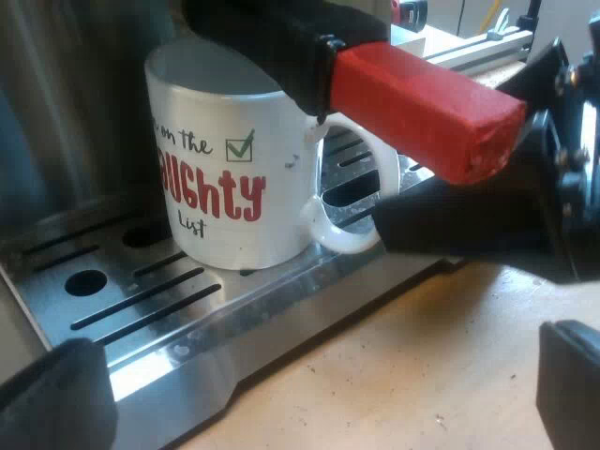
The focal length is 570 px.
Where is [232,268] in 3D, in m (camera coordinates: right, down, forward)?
(-0.038, 0.015, 0.282)

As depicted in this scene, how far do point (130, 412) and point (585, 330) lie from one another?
0.182 metres

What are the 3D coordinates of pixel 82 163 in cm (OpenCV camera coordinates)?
(-11.8, -4.0, 30.0)

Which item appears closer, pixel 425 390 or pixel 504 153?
pixel 504 153

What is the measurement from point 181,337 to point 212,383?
26mm

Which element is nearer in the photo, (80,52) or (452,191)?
(452,191)

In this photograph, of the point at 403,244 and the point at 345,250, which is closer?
the point at 403,244

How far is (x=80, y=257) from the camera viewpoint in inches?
11.16

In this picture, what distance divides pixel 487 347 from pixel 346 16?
222 mm

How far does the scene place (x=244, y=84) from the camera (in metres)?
0.232

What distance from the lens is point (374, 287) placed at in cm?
31.0

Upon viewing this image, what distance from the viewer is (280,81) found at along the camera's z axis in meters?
0.163

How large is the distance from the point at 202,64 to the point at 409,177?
15.8 centimetres

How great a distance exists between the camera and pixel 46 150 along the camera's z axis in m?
0.284

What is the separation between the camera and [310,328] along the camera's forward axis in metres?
0.289

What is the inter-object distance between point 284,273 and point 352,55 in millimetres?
154

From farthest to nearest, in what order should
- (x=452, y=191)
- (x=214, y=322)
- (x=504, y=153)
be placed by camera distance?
(x=214, y=322) > (x=452, y=191) > (x=504, y=153)

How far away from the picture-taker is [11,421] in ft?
0.282

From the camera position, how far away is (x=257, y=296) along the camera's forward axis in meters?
0.272

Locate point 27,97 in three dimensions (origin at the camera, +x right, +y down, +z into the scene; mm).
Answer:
(-130, -66, 265)

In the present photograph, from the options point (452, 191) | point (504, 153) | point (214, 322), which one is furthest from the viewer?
point (214, 322)

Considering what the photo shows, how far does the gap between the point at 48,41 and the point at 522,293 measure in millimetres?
296

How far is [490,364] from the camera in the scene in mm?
312
